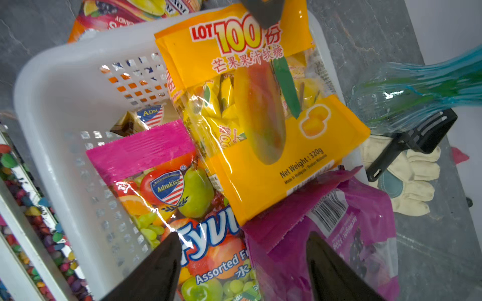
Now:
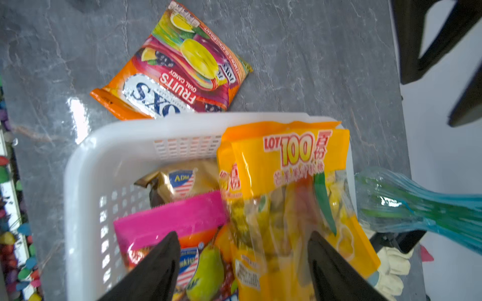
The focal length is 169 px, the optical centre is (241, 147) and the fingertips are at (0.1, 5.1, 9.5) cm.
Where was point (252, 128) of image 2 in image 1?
[180, 25]
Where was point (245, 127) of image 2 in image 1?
[173, 27]
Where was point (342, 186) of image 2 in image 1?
[314, 69]
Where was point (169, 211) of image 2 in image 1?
[141, 140]
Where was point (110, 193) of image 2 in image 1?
[79, 133]
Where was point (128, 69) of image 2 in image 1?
[77, 29]
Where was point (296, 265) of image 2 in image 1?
[255, 147]
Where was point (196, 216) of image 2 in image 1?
[170, 143]
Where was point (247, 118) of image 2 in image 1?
[176, 20]
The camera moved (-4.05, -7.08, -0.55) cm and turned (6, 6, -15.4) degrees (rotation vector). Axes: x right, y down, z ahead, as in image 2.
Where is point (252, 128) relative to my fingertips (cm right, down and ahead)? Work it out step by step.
In image 1: (180, 25)
Lens distortion: small
Corrected for the turn = (180, 25) rotated by (-6, -6, 15.4) degrees = (196, 33)
Shift in y = 33 - 128 = -95 px
Pixels from centre = 33 - 147 = -114 px
Depth = (focal length × move down - pixels from centre × move ahead) / shift = (169 × (-7.08) - (-114) × (-0.55)) / (-95) = (-1196.52 - 62.7) / (-95) = -1259.22 / (-95) = 13.3 cm
Right of the camera = (x - centre x) × depth / focal length = (252 - 241) × 13.3 / 169 = 0.9 cm
Down from the camera = (y - centre y) × depth / focal length = (128 - 147) × 13.3 / 169 = -1.5 cm
From the fingertips = (right, down, depth) - fingertips = (0.9, -1.5, 13.3) - (0.1, 5.1, 9.5) = (0.8, -6.6, 3.8) cm
Would the fingertips close on that exact spot? no
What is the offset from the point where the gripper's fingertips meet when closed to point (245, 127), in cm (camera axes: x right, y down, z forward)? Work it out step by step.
In image 1: (173, 27)
Lens distortion: small
Corrected for the turn = (173, 27) rotated by (-6, -6, 15.4) degrees = (189, 33)
Shift in y = 33 - 127 = -94 px
Pixels from centre = 33 - 147 = -114 px
Depth = (focal length × move down - pixels from centre × move ahead) / shift = (169 × (-7.08) - (-114) × (-0.55)) / (-94) = (-1196.52 - 62.7) / (-94) = -1259.22 / (-94) = 13.4 cm
Right of the camera = (x - centre x) × depth / focal length = (245 - 241) × 13.4 / 169 = 0.3 cm
Down from the camera = (y - centre y) × depth / focal length = (127 - 147) × 13.4 / 169 = -1.6 cm
From the fingertips = (right, down, depth) - fingertips = (0.3, -1.6, 13.4) - (0.1, 5.1, 9.5) = (0.2, -6.7, 3.9) cm
Would the fingertips close on that exact spot? no
